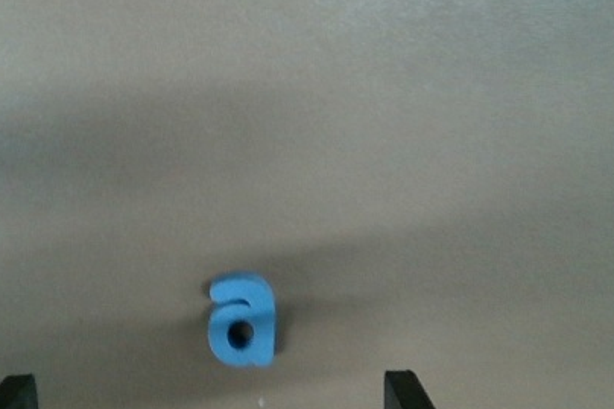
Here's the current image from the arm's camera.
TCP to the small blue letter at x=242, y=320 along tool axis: 45 mm
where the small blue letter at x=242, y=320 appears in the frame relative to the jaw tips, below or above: above
